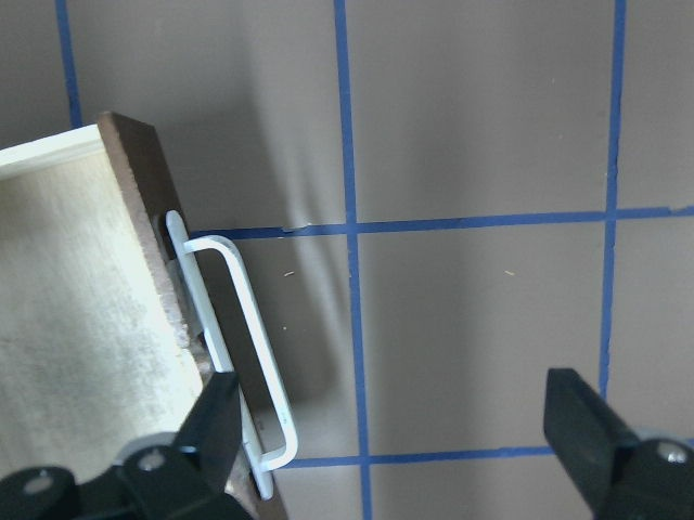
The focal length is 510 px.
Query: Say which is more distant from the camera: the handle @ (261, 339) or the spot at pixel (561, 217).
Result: Of the handle @ (261, 339) and the spot at pixel (561, 217), the camera is farther from the spot at pixel (561, 217).
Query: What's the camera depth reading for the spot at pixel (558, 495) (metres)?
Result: The spot at pixel (558, 495) lies at roughly 0.517 metres from the camera.
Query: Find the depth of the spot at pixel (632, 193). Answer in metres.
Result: The z-distance from the camera to the spot at pixel (632, 193) is 0.460 metres.
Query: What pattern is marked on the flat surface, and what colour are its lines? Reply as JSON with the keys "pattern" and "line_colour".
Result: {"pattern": "grid", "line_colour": "blue"}
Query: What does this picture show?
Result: A gripper's dark fingers are above a grey surface marked with blue lines, with a brown-edged, box-like object with a pale handle on the left.
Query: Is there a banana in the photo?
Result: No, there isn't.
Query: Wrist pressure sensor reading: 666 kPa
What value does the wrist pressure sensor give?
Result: The wrist pressure sensor reads 666 kPa.
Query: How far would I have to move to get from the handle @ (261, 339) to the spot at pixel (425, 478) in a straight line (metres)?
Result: Straight-line distance, the handle @ (261, 339) to the spot at pixel (425, 478): 0.261 metres.
